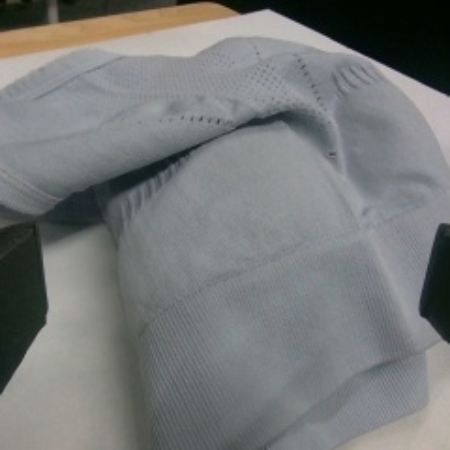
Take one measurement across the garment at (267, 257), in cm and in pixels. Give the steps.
Real size ≈ 23.7 cm
Opposite edges: (97, 50), (399, 417)
Size in pixels = √((399 − 97)² + (417 − 50)²) = 475 px
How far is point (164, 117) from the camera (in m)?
0.175
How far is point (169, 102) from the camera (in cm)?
18.9
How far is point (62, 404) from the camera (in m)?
0.158
